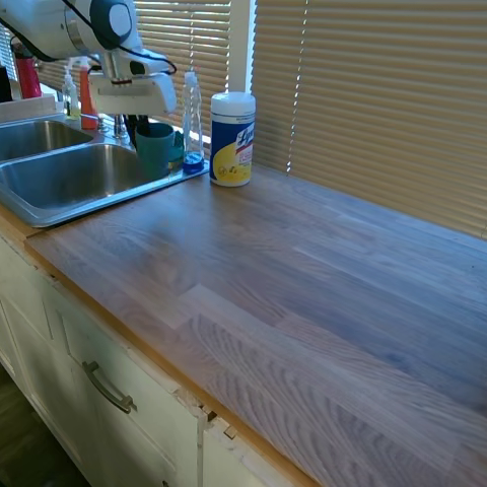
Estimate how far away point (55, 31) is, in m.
0.648
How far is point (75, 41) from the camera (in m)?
0.651
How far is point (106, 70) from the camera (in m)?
0.764
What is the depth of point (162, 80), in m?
0.749
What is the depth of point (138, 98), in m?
0.792
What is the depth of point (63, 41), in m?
0.656
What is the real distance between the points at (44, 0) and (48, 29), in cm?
4.9
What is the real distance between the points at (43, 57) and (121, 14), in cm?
15.6
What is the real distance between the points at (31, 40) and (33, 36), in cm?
0.9
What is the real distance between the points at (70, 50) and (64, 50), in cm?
1.1
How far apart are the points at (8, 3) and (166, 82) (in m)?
0.280
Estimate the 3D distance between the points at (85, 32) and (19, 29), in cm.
10.4
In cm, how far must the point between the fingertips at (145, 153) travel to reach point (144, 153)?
1.5
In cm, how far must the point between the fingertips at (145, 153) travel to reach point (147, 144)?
2.6
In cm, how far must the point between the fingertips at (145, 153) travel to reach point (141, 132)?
5.6
